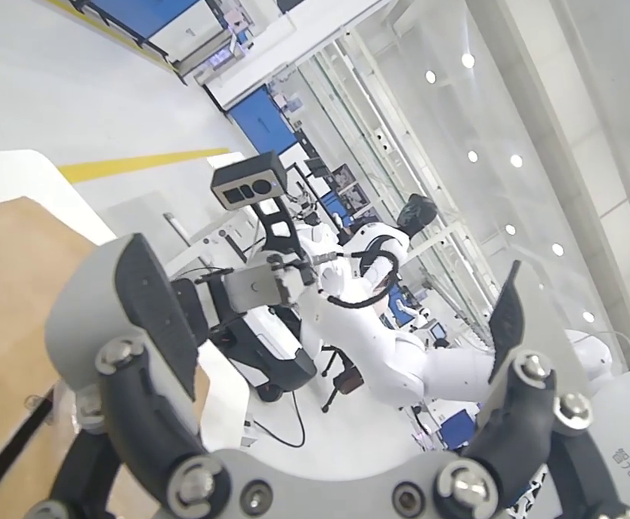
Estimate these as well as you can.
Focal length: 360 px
greater camera distance (the spot at <376, 47>, the spot at <132, 222>) = spot at <376, 47>
est. distance the spot at <508, 247> to the spot at <290, 98> (centimetres) = 484
camera range to the spot at <538, 7> (centimetres) = 369
the spot at <109, 101> range from camera (centimetres) = 269
the spot at <508, 247> z-depth (centimetres) = 645
the spot at <290, 98> distance from lens (centimetres) = 643
